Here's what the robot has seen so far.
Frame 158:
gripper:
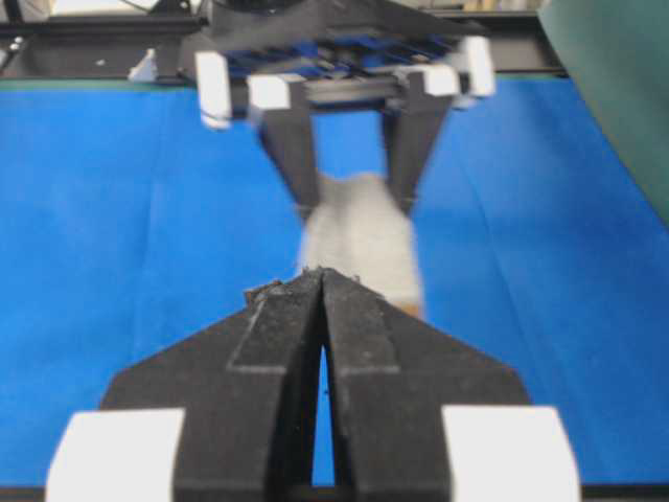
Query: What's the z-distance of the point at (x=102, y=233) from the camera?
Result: ~554 mm
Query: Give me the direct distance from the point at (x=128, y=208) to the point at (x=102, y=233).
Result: ~36 mm
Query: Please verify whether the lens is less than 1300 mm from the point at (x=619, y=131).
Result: yes
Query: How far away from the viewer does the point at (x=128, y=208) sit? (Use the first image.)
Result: ~579 mm
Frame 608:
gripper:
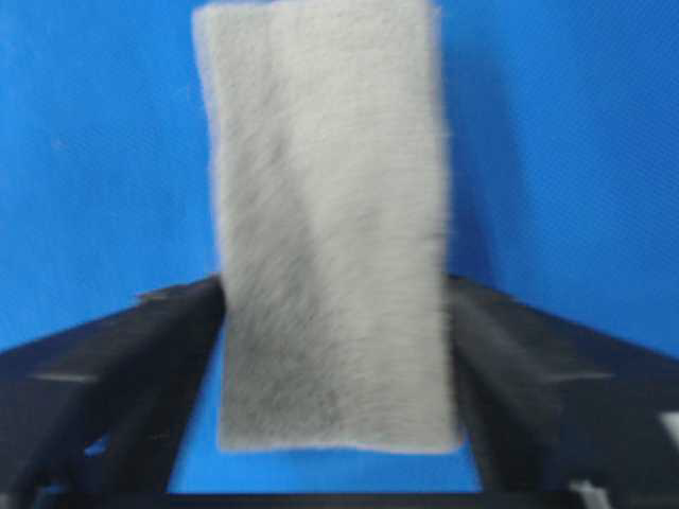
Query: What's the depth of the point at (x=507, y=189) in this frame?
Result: ~178 mm
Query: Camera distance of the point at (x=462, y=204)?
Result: ~178 mm
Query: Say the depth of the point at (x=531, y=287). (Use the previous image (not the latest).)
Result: ~521 mm
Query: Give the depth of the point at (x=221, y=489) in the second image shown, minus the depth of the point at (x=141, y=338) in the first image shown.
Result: -295 mm
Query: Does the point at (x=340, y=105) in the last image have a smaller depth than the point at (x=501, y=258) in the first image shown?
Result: yes
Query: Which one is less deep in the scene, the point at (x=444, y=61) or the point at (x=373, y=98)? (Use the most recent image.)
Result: the point at (x=373, y=98)
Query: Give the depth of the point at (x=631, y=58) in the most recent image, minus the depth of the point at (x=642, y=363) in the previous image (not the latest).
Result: -287 mm
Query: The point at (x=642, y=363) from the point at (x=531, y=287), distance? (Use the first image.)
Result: ~95 mm
